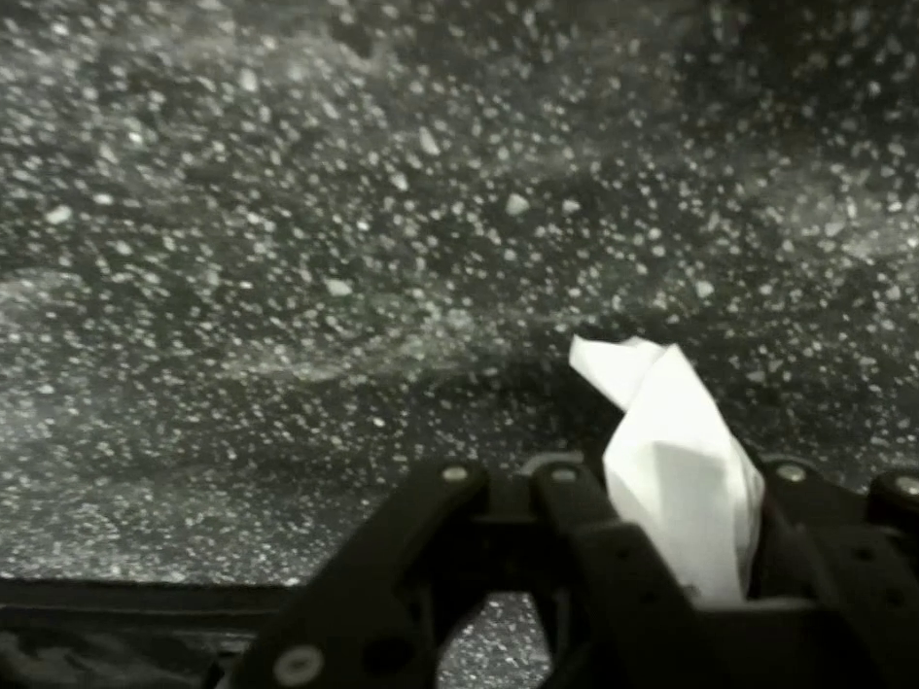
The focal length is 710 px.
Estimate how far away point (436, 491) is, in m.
0.119
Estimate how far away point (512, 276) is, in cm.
15.5
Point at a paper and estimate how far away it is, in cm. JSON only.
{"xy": [686, 483], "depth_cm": 12.5}
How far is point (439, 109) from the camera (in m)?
0.136
